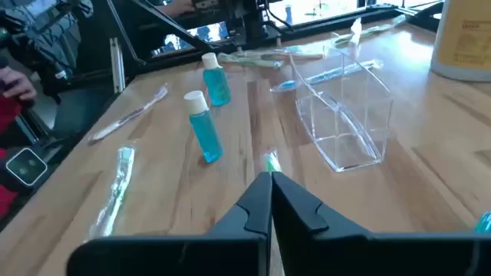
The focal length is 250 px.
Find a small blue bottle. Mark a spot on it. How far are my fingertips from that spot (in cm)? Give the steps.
Where the fingertips would meet: at (274, 179), depth: about 10.9 cm
Small blue bottle: at (200, 115), depth: about 28.2 cm
Ahead = object depth - fingertip depth = 28.2 - 10.9 = 17.3 cm
Right of the fingertips: about -6.7 cm
Down from the fingertips: about -4.4 cm
Total distance = sqrt(ahead^2 + right^2 + down^2) = sqrt(17.3^2 + (-6.7)^2 + (-4.4)^2) = 19.1 cm
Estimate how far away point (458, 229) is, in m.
0.191
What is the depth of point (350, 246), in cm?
4.1
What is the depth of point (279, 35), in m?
0.641
